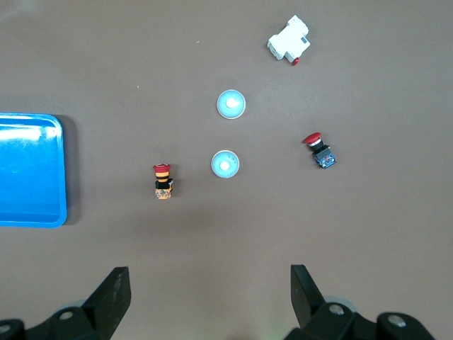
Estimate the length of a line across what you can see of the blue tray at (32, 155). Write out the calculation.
Real size ≈ 26.2 cm
Edge pixels: (33, 114), (33, 227)
Apparent size = 227 - 114 = 113 px
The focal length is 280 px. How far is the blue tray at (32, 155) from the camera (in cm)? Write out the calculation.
Distance from the camera = focal length × real size / apparent size = 280 × 26.2 / 113 = 64.9 cm
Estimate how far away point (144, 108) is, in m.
0.625
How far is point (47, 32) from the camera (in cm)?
60.5
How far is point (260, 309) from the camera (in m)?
0.693
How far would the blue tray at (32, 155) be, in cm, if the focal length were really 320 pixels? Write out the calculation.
Distance from the camera = focal length × real size / apparent size = 320 × 26.2 / 113 = 74.2 cm
